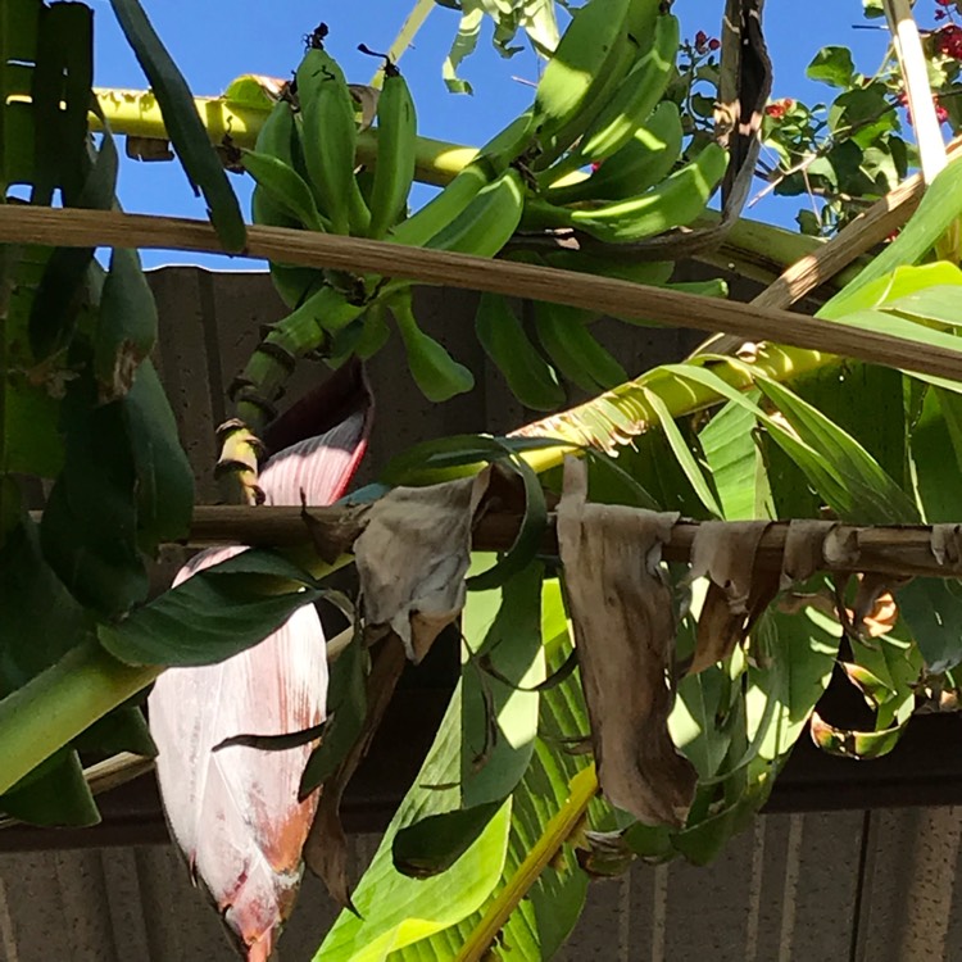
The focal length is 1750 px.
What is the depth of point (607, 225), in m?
2.019
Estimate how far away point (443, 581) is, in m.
1.250
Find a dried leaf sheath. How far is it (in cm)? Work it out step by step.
Pixel: (625, 649)
Endpoints: (581, 462), (653, 821)
Apparent span = √((653 − 581)² + (821 − 462)²) = 366 px
Actual span ≈ 27.0 cm
Distance = focal length × actual span / apparent span = 1750 × 27.0 / 366 = 129.1 cm
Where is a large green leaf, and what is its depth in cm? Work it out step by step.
Pixel: (486, 718)
Endpoints: (443, 870), (532, 565)
Apparent span = √((532 − 443)² + (870 − 565)²) = 318 px
Actual span ≈ 25.9 cm
Distance = focal length × actual span / apparent span = 1750 × 25.9 / 318 = 142.5 cm
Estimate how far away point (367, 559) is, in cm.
125.6
